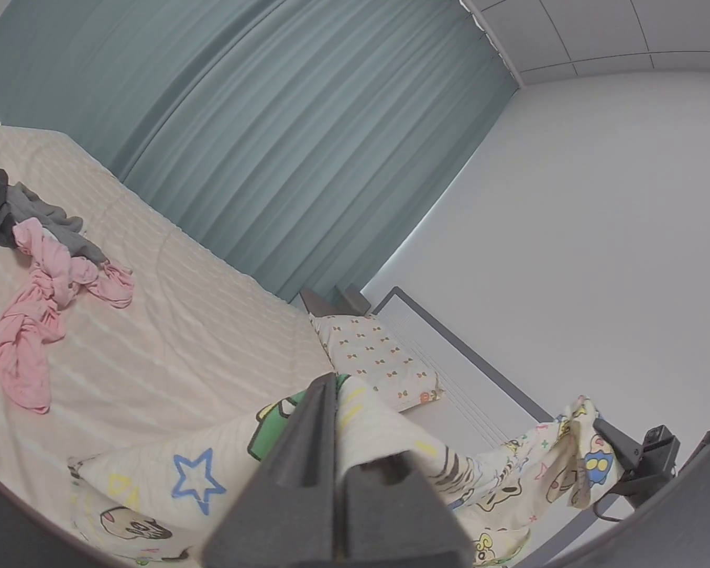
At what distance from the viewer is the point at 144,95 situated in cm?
97.3

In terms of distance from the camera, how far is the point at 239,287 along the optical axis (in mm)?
1152

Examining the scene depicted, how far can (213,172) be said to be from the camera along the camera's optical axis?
1299 mm

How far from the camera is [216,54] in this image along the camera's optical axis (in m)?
1.020

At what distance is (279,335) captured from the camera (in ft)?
3.525

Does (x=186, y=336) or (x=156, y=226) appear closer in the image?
(x=186, y=336)

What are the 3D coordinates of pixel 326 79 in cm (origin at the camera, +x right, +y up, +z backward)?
(-15.6, 117.9, -129.6)

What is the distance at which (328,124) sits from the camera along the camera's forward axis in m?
1.418

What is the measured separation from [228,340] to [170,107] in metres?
1.281

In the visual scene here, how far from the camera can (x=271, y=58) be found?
113.7cm

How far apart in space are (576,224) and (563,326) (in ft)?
1.640

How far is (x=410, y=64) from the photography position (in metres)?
1.417

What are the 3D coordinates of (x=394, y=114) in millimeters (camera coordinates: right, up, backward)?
(274, 1081, -1530)

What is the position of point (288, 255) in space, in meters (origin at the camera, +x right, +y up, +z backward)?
(-0.418, 0.175, -1.669)

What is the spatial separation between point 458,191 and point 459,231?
1.281 feet

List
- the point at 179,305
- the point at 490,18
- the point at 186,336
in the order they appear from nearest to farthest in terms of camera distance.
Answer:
1. the point at 186,336
2. the point at 179,305
3. the point at 490,18

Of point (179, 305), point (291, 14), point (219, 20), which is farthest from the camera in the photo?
point (291, 14)

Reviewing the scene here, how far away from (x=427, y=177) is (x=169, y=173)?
1.668m

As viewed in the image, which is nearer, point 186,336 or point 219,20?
point 186,336

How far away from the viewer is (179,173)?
1230mm

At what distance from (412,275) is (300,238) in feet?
2.413

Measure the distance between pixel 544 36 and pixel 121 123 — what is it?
2.824 m

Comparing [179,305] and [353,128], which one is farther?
[353,128]
